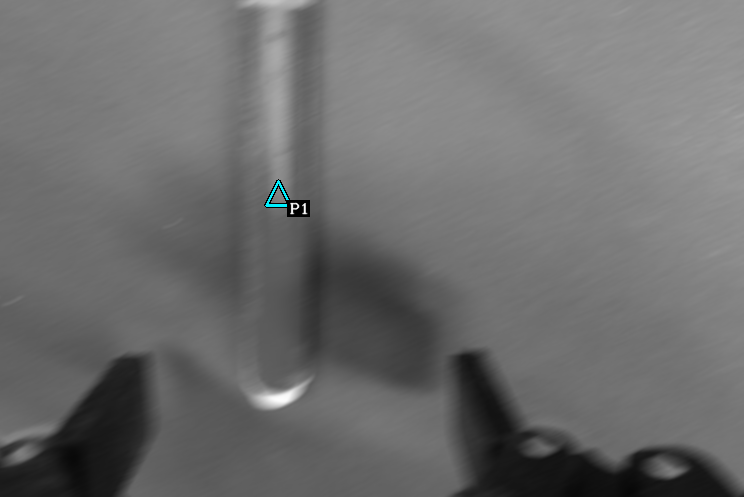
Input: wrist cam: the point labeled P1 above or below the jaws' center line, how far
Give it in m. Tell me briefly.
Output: Jog 0.057 m up.
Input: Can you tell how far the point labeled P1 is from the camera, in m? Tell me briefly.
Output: That's 0.147 m.
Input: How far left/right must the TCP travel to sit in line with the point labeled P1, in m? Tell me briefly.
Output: Probably 0.005 m to the left.
